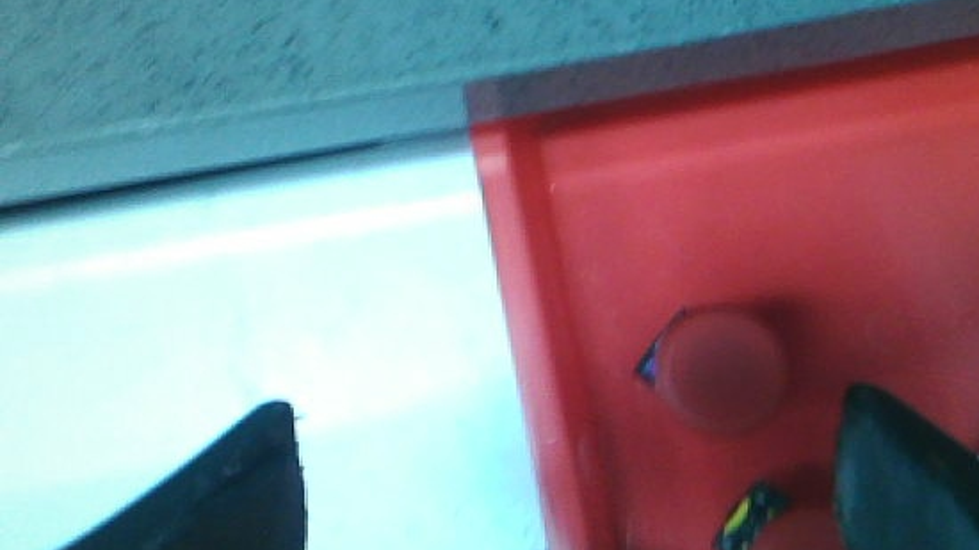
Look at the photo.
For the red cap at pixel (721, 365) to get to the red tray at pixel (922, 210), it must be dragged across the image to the right.
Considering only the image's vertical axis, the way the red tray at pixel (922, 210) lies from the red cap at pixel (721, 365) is up.
